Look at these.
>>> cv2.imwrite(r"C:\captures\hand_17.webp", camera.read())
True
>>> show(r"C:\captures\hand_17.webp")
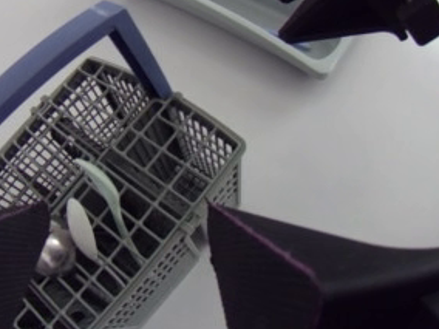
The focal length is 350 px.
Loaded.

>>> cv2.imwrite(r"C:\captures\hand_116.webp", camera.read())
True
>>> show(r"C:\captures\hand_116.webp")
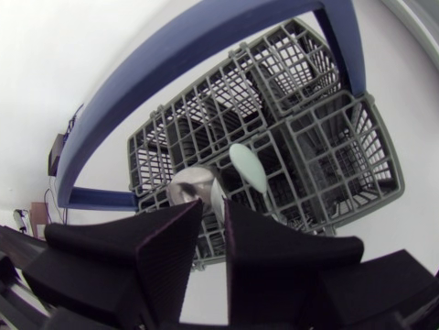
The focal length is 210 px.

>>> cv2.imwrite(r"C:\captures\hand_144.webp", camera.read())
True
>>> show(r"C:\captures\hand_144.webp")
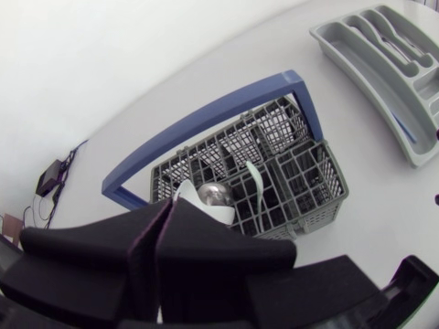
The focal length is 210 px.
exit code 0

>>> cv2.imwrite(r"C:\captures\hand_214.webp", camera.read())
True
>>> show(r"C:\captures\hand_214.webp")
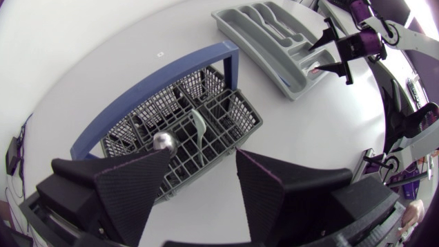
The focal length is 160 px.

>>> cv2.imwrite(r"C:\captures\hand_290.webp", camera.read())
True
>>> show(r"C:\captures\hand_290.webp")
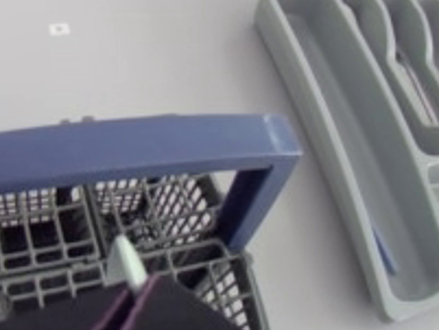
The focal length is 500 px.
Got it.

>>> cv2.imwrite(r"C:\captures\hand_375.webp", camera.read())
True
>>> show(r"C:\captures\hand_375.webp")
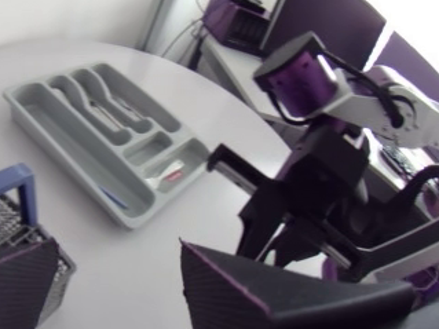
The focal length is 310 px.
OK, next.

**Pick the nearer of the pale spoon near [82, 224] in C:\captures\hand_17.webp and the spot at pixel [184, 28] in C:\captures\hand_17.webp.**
pale spoon near [82, 224] in C:\captures\hand_17.webp

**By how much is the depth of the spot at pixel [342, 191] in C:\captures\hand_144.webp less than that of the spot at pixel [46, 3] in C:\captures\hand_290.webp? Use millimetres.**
286

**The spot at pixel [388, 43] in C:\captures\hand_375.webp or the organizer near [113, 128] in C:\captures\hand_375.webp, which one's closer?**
organizer near [113, 128] in C:\captures\hand_375.webp

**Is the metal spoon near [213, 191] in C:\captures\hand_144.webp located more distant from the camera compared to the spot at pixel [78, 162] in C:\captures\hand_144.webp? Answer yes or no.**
No

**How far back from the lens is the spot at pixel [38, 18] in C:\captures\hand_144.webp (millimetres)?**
332

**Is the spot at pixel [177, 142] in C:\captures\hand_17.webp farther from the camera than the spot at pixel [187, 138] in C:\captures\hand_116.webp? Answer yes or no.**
Yes

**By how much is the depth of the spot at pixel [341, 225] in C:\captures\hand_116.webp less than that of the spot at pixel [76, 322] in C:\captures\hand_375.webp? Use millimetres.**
226

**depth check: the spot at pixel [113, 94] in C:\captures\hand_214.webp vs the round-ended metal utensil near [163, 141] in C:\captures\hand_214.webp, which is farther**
spot at pixel [113, 94] in C:\captures\hand_214.webp

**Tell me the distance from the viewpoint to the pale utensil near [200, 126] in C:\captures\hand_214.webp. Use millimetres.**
180

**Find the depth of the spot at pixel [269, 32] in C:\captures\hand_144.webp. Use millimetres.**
519

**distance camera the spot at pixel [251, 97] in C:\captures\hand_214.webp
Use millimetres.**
361

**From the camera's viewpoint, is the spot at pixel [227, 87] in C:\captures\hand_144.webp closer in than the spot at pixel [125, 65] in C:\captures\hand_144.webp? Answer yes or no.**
Yes

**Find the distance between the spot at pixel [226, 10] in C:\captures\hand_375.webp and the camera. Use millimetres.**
1257

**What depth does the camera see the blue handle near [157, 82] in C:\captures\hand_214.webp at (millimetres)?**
117

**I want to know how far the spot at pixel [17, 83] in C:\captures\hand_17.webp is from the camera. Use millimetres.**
125

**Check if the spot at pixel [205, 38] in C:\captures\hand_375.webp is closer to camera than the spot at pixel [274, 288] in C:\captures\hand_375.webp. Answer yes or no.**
No

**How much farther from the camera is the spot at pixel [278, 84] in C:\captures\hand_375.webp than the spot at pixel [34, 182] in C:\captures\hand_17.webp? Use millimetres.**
42

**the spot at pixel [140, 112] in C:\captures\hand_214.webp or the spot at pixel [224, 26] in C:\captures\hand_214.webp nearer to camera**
spot at pixel [140, 112] in C:\captures\hand_214.webp

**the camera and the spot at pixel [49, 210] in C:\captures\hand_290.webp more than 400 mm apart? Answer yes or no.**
No

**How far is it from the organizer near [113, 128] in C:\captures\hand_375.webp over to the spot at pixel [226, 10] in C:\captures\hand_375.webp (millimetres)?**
943

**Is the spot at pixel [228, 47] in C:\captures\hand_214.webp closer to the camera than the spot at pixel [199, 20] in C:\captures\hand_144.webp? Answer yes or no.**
Yes

